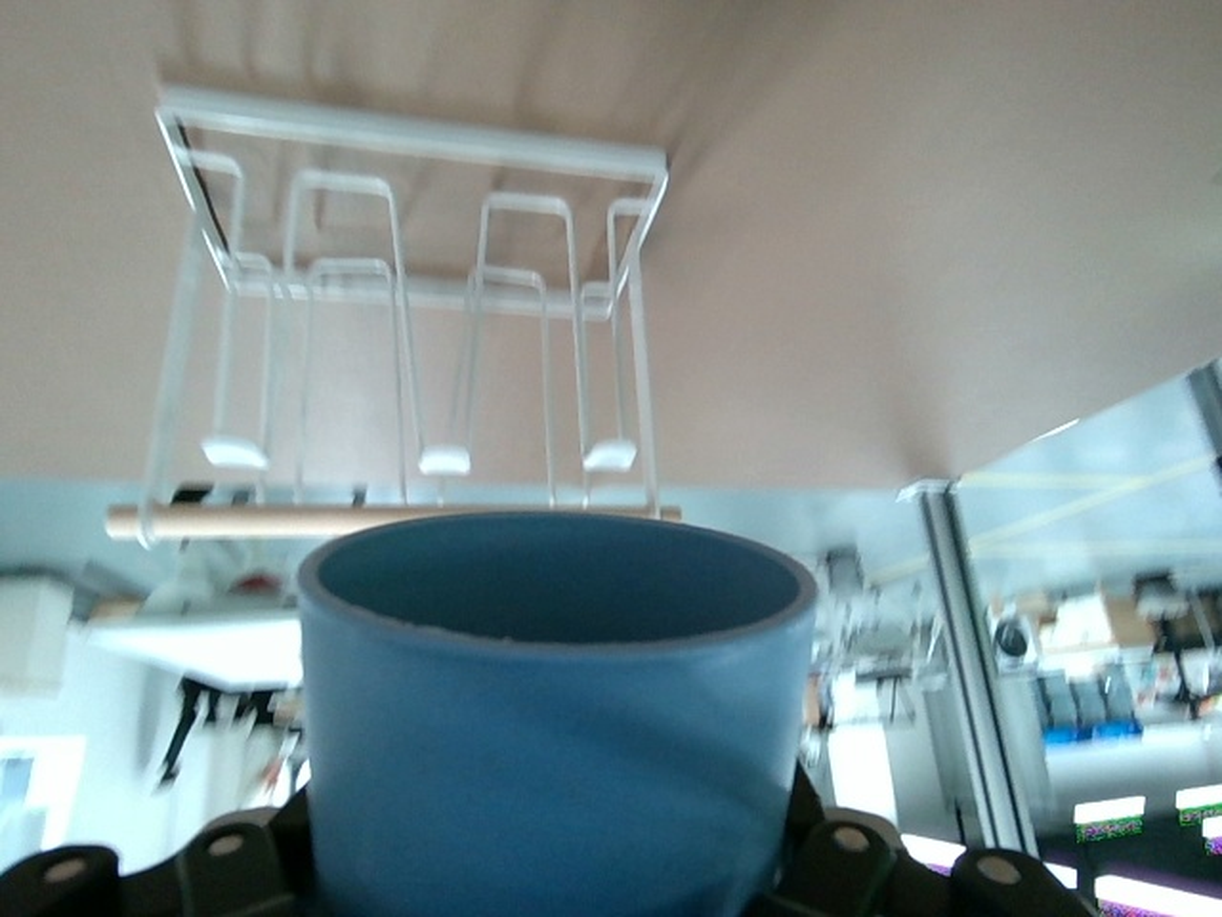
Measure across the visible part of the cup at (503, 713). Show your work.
Physical size: about 6.4 cm
Edges: (306, 713), (800, 713)
Size in the image = 800 - 306 = 494 px
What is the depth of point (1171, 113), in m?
0.365
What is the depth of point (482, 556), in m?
0.139
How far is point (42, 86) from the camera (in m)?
0.295
